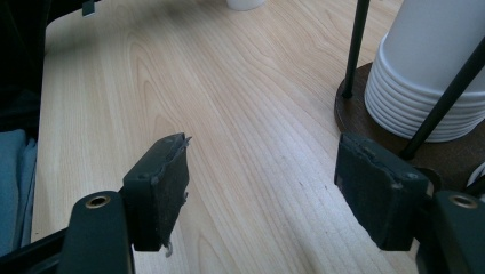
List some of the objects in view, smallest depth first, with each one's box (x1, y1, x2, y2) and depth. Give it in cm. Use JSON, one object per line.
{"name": "white paper cup stack", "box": [365, 0, 485, 143], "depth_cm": 12.5}
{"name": "white cup", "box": [382, 0, 485, 91], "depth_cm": 12.5}
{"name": "blue cloth", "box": [0, 130, 37, 256], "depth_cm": 25.1}

